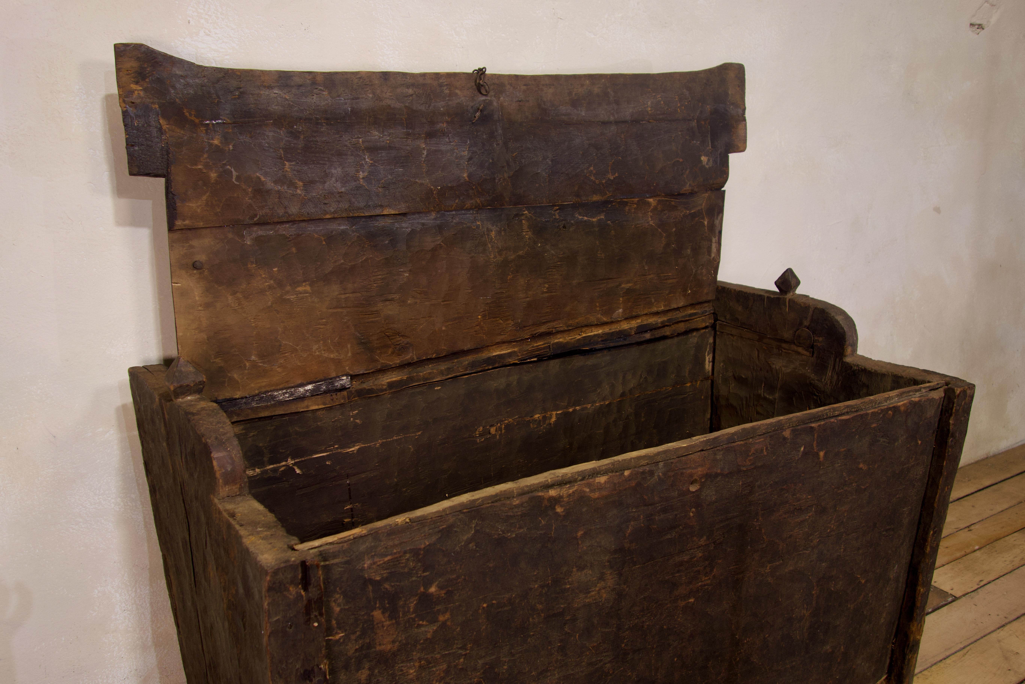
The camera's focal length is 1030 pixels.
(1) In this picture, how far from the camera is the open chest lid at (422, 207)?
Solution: 195.3 cm
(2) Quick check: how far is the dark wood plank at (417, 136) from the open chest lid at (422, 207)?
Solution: 13.1 cm
